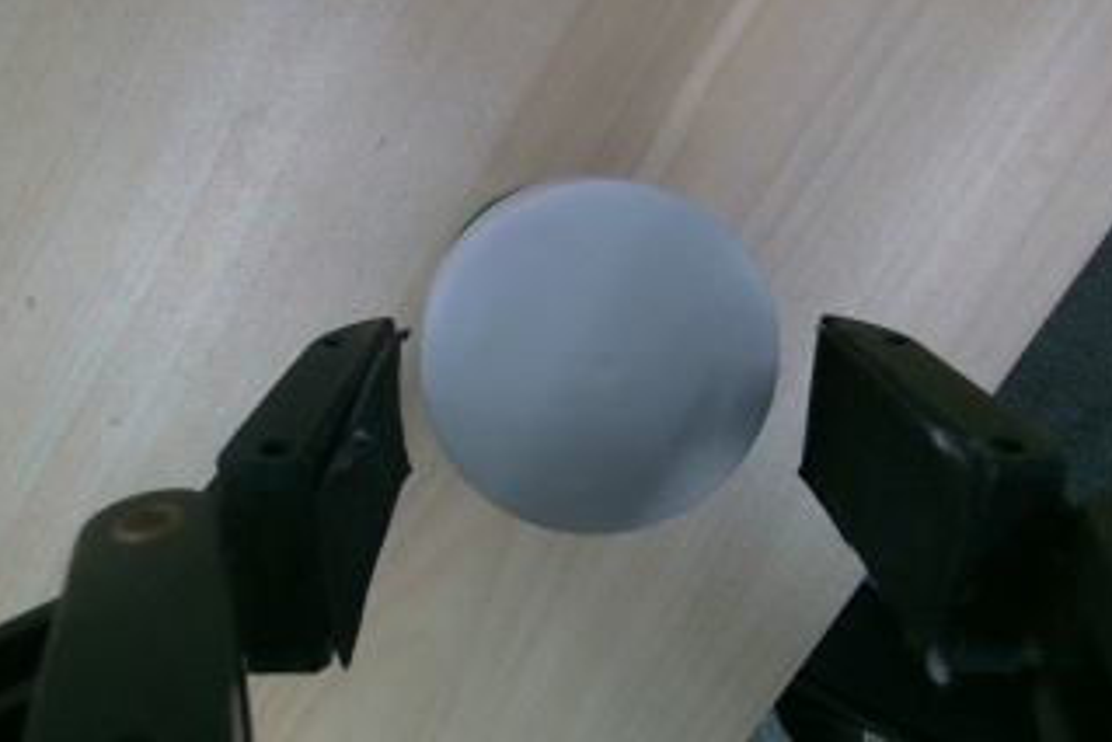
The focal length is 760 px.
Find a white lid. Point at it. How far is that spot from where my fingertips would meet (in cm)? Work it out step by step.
Where the fingertips would meet: at (598, 374), depth: about 11.4 cm
White lid: at (601, 332), depth: about 8.9 cm
Ahead = object depth - fingertip depth = 8.9 - 11.4 = -2.5 cm
Right of the fingertips: about -0.2 cm
Down from the fingertips: about -0.6 cm
Straight-line distance = sqrt(ahead^2 + right^2 + down^2) = sqrt((-2.5)^2 + (-0.2)^2 + (-0.6)^2) = 2.6 cm
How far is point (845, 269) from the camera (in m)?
0.142
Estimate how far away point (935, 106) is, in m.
0.138
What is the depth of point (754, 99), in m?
0.134
